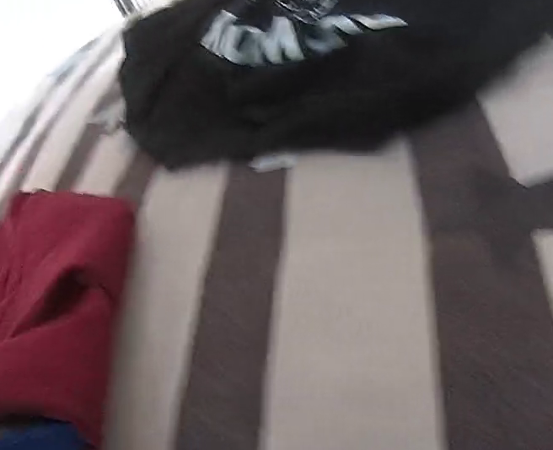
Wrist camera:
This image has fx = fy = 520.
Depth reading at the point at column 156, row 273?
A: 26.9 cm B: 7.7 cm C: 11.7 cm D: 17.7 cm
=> A
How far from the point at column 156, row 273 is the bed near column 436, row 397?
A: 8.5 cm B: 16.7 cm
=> B
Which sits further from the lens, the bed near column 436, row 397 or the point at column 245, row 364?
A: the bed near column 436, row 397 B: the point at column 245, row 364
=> B
